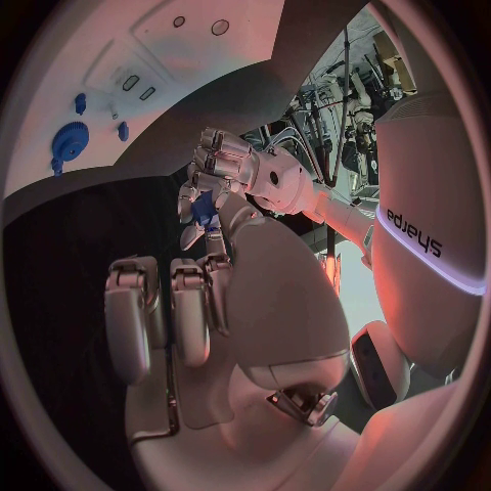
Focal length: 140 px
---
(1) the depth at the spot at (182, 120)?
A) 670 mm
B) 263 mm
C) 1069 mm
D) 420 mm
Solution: B)
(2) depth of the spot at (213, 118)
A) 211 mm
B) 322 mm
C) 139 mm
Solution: B)
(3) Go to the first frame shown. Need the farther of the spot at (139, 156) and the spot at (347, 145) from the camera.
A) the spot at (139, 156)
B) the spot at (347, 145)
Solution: B)
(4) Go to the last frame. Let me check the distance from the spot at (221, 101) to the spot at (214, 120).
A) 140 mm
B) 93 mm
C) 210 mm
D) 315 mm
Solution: B)
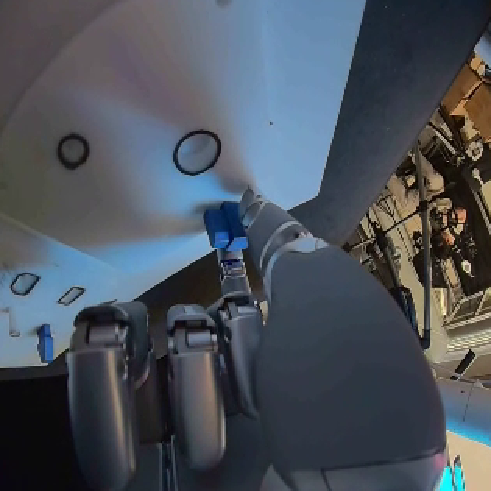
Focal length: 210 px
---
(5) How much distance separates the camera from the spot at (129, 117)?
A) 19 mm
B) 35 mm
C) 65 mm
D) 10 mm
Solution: C)
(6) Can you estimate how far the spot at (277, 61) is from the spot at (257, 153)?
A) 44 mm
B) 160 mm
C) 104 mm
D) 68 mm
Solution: A)
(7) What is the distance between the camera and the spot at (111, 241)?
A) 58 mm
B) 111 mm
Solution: B)
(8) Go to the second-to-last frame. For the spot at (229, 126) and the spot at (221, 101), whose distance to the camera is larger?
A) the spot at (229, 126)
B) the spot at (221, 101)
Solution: A)
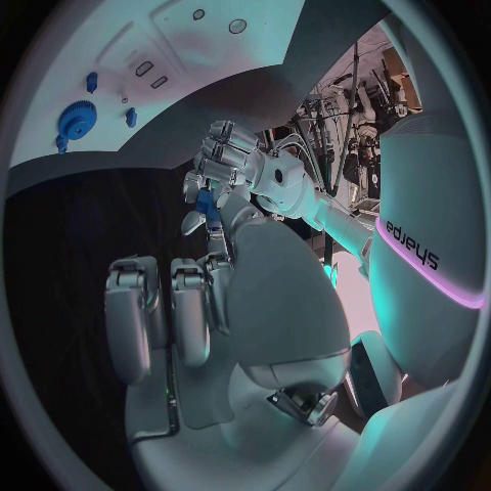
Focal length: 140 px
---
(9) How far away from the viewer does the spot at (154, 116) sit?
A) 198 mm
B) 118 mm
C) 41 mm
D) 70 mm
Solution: A)
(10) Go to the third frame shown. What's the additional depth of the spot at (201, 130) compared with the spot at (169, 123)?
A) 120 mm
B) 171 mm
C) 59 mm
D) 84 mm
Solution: A)
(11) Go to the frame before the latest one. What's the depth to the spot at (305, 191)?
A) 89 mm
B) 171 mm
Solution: B)
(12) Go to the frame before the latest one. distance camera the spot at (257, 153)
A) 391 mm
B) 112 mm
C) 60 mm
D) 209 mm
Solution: B)
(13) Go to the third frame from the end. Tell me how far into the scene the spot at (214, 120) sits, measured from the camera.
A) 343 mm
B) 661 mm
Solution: A)
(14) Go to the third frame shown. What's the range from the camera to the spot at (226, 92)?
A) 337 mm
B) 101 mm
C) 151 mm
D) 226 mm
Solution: D)
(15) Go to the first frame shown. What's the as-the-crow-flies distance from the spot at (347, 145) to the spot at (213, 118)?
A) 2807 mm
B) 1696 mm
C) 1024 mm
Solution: A)
